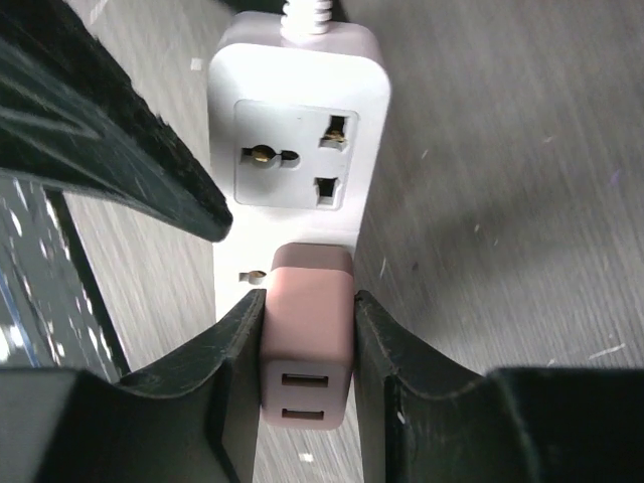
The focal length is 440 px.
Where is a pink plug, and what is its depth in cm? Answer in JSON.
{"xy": [307, 332], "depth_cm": 11.7}
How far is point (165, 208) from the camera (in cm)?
10.4
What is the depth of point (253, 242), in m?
0.145
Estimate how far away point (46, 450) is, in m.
0.035
